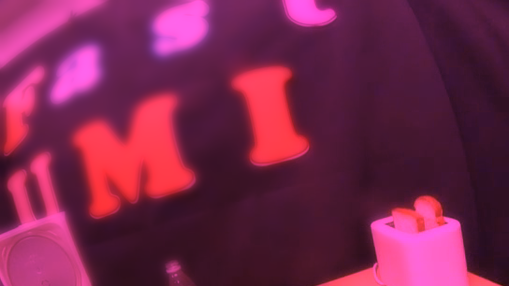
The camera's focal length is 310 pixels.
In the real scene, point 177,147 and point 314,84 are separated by 0.417m, point to point.
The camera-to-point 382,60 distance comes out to 0.828m.
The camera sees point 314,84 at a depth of 0.818m.
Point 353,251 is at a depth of 0.744m.
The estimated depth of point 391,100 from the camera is 0.807m.
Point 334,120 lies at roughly 0.802m from the camera.
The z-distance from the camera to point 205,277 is 0.747m.
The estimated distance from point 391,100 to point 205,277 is 0.780m.
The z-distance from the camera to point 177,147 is 0.801m.
